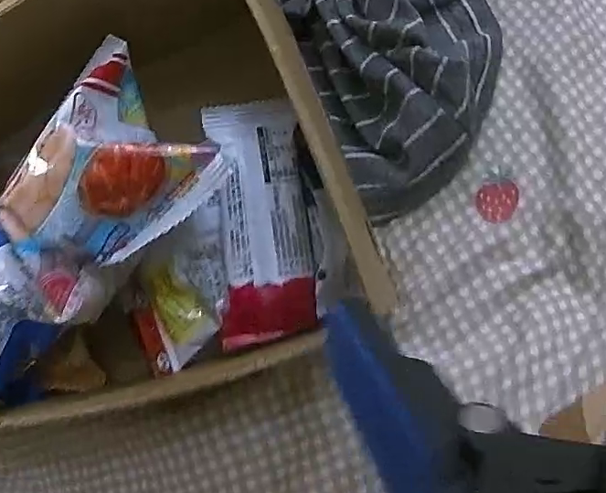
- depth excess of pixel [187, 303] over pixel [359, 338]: 0.147 m
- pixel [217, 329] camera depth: 0.259 m
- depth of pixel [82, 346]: 0.298 m
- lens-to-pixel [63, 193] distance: 0.203 m
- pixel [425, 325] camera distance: 0.254 m
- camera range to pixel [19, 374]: 0.248 m
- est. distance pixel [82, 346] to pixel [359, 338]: 0.236 m
